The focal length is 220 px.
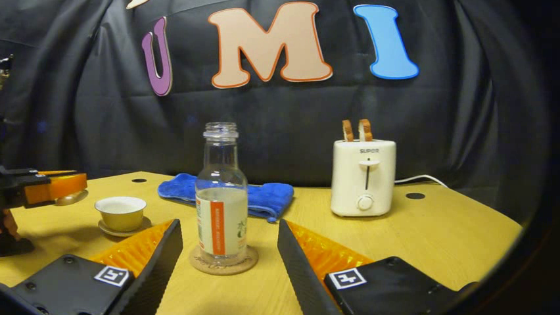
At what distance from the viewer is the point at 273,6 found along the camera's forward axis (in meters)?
0.520

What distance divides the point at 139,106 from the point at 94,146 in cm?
30.4

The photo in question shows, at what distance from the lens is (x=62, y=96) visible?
489mm

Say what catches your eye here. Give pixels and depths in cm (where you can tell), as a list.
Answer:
- toaster (363, 177): 39.2 cm
- water bottle (221, 200)
- table (434, 225)
- uncovered teacup (121, 213): 23.4 cm

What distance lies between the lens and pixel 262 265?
0.250m

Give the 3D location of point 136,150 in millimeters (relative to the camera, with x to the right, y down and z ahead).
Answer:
(-562, -15, 682)

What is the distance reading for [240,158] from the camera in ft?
2.130

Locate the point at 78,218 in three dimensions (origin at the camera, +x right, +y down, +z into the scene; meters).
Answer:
(-0.398, 0.167, 0.263)

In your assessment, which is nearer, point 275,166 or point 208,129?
point 208,129

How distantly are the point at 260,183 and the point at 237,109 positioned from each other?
275 mm

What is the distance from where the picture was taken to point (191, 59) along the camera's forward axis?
23.01 inches

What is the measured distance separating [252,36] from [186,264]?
0.676 meters

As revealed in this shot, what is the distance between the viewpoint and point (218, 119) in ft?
2.053

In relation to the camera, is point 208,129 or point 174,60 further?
point 174,60

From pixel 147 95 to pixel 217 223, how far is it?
0.693m

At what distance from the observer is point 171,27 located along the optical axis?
0.563 meters

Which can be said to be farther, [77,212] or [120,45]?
[120,45]

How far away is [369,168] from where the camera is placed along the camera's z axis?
383mm
